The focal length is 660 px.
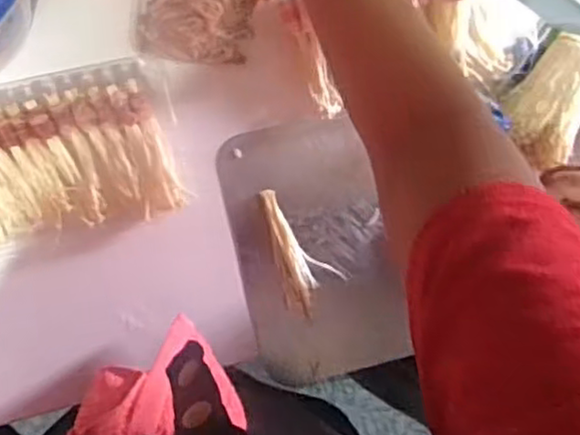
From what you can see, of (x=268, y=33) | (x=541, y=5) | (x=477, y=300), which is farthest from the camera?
(x=541, y=5)

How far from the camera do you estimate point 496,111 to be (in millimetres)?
646

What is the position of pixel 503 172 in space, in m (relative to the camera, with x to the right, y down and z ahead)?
(0.110, -0.027, 0.385)

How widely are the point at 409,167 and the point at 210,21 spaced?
9.57 inches

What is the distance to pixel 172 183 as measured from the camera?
0.578 metres

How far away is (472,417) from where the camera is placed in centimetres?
27.5

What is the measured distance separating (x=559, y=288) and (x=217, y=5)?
38.6cm

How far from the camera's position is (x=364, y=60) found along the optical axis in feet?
1.362

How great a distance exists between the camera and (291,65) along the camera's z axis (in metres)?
0.617

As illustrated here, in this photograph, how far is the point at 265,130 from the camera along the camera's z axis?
61.5 centimetres

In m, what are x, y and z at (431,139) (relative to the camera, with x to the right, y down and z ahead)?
(0.078, -0.047, 0.401)

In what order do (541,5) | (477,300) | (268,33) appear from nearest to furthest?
(477,300)
(268,33)
(541,5)

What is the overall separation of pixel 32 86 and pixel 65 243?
144mm

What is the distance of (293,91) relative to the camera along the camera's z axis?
62.0 centimetres

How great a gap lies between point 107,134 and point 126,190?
0.171 feet

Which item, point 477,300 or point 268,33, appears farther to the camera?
point 268,33

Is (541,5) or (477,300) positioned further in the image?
(541,5)

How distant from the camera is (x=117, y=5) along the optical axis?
0.578m

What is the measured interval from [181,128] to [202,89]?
44 millimetres

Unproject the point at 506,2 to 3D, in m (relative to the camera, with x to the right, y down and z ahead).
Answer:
(0.205, -0.212, 0.670)

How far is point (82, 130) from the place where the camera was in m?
0.547

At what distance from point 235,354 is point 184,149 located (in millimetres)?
185
